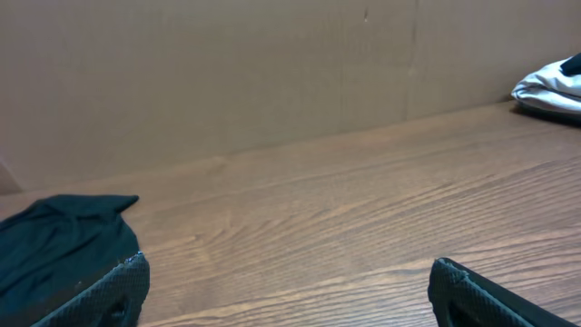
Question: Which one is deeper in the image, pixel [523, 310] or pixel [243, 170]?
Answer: pixel [243, 170]

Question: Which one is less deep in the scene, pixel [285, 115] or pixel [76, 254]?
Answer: pixel [76, 254]

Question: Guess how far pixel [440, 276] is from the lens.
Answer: about 3.5 inches

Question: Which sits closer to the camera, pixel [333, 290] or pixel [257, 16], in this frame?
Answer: pixel [333, 290]

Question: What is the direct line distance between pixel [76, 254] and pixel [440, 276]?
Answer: about 17.6 inches

